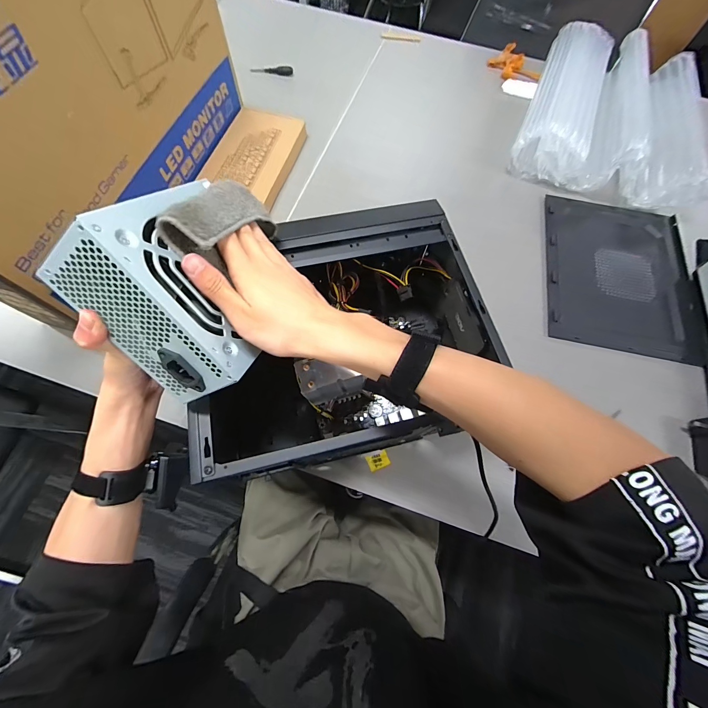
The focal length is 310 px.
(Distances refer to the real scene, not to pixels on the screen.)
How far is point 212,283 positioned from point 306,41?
98.9cm

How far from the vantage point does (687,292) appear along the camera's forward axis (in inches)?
23.15

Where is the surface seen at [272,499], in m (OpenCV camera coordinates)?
(-0.164, 0.293, 0.630)

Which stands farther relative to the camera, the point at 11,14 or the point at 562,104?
the point at 562,104

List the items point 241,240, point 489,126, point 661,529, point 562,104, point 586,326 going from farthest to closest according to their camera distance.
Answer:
point 489,126, point 562,104, point 586,326, point 241,240, point 661,529

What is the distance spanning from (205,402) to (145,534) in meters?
1.014

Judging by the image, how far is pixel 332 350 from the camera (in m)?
0.242

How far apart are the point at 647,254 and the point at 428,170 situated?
470 mm

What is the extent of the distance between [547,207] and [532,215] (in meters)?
0.046

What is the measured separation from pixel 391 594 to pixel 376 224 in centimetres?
60.6

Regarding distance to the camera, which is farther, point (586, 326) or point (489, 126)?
point (489, 126)

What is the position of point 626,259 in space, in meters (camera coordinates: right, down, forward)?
(0.527, -0.184, 0.608)

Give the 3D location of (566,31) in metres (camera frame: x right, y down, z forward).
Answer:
(0.517, -0.785, 0.764)

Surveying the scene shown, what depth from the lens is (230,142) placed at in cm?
64.7

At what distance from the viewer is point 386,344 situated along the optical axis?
0.772 feet

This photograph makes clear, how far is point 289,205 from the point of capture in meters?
0.636

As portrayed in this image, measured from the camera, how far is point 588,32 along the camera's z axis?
29.64 inches

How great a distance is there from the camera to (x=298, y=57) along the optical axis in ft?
2.687

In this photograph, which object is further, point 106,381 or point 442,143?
point 442,143

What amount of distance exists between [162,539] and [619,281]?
1417 mm

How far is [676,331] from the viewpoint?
55.1cm

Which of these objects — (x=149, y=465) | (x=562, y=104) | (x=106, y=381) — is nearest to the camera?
(x=106, y=381)

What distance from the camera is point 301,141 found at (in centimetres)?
68.3
